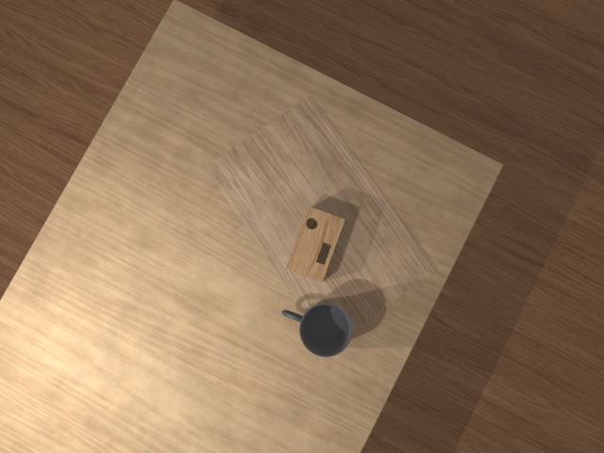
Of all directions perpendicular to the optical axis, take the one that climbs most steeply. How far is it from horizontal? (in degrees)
roughly 6°
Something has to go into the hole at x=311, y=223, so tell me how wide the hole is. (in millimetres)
roughly 23 mm
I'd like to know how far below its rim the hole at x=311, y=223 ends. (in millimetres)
roughly 29 mm
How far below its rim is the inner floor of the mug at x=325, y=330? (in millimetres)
roughly 89 mm
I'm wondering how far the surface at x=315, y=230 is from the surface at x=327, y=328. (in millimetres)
roughly 197 mm
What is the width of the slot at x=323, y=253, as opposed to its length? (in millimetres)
roughly 17 mm
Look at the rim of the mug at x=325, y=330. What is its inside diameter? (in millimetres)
roughly 93 mm
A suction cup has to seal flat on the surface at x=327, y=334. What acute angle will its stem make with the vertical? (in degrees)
roughly 0°
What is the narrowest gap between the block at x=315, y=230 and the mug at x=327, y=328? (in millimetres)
roughly 40 mm
